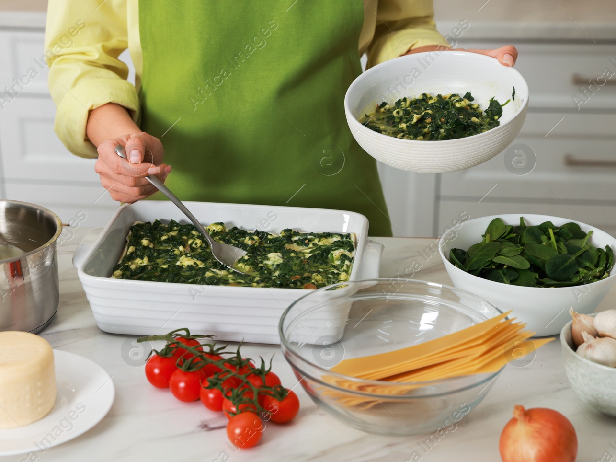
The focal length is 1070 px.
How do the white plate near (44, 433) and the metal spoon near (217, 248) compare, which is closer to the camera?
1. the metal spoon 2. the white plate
2.
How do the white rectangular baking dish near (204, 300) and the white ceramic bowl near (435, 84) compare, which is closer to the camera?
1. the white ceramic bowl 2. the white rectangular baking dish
2.
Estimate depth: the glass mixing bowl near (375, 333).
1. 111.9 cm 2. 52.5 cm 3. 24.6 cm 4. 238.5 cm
1.
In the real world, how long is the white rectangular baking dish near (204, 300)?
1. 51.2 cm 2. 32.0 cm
2.
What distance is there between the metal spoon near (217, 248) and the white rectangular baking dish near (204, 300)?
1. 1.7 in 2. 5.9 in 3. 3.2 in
2.
